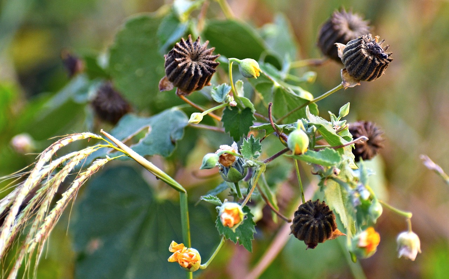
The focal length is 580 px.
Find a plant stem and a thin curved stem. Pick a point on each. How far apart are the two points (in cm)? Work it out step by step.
Plant stem: at (147, 164), depth ≈ 17.1 cm
Thin curved stem: at (312, 101), depth ≈ 18.3 cm
Gap across the image ≈ 5.4 cm
Depth gap = 18.3 − 17.1 = 1.2 cm
Straight-line distance = √(gap across the image² + depth gap²) = √(5.4² + 1.2²) = 5.5 cm
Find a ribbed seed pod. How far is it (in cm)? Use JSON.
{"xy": [190, 65], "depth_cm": 17.6}
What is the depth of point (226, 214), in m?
0.153
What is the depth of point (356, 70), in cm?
16.8
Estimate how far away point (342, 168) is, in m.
0.161
